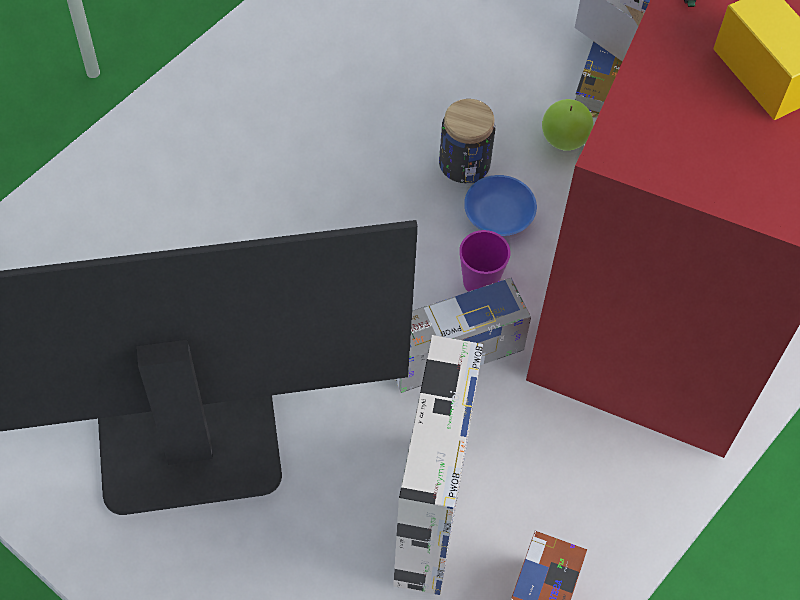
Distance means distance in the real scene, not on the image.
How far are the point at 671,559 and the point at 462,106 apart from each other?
655 mm

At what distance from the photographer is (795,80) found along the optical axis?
138.4 cm

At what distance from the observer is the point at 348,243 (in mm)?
1410

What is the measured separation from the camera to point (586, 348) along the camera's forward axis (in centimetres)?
169.2

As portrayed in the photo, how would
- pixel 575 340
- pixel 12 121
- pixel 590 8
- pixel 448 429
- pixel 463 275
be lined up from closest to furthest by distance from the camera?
1. pixel 448 429
2. pixel 575 340
3. pixel 463 275
4. pixel 590 8
5. pixel 12 121

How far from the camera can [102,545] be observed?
1702 mm

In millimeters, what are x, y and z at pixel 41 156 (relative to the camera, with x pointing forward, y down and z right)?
(2869, -292, -730)

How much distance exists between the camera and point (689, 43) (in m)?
1.484

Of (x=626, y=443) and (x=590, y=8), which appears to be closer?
(x=626, y=443)

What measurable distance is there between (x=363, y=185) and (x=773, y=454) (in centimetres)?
105.6

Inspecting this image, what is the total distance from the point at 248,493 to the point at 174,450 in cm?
10.5

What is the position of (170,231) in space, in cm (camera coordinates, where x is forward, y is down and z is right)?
(192.3, -9.3, -31.3)

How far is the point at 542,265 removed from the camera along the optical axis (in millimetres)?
1910

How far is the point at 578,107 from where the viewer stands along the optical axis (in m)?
1.962

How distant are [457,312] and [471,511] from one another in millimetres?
247

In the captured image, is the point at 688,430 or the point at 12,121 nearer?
the point at 688,430

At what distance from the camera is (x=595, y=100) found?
2.019 metres
